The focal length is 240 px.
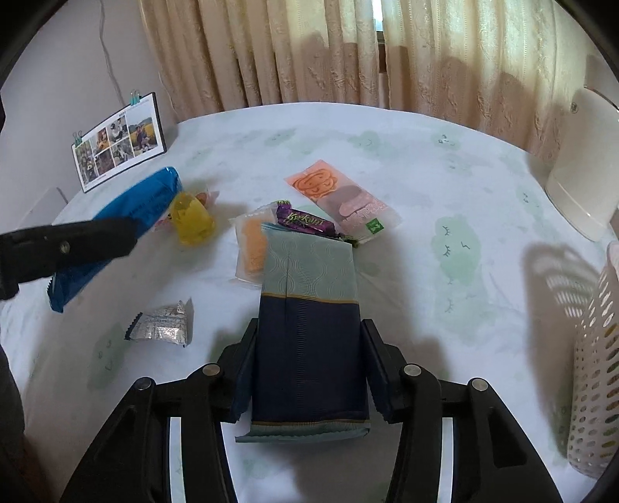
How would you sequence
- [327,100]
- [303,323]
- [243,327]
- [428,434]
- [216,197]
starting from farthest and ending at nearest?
[327,100] → [216,197] → [243,327] → [303,323] → [428,434]

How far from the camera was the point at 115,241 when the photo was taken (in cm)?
7.9

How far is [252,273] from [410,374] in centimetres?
11.4

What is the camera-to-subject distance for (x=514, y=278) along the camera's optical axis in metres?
0.131

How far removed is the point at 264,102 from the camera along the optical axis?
0.741 m

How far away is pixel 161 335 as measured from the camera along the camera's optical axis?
0.440 feet

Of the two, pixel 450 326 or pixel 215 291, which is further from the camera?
pixel 215 291

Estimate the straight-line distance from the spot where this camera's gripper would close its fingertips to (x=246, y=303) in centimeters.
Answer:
4.6

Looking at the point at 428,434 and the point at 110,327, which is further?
the point at 110,327

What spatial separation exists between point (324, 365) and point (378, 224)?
11.4 centimetres

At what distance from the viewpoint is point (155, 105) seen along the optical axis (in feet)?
1.083

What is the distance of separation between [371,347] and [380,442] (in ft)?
0.169

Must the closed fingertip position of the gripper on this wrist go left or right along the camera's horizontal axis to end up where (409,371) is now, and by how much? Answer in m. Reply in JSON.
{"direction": "right", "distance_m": 0.035}

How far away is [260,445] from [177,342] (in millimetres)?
84

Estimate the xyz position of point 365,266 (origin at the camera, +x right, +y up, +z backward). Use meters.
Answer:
(0.036, -0.003, -0.155)

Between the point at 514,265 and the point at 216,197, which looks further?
the point at 216,197

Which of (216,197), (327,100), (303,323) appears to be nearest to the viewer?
(303,323)

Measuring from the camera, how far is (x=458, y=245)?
6.19 inches

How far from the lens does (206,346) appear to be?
129mm

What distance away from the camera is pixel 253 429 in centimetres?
7.4

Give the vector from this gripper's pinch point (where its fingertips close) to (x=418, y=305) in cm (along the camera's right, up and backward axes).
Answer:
(6.4, 1.1, -0.3)

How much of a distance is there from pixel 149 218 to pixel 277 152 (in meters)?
0.224

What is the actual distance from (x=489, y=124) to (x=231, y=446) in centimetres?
89.8

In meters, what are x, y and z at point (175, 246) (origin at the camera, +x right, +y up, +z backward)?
(-0.122, 0.015, -0.190)

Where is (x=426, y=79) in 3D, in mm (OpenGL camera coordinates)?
(323, 511, -458)

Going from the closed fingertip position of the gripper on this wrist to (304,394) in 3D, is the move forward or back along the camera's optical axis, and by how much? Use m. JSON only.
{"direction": "back", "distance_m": 0.042}

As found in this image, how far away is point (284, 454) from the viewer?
87mm
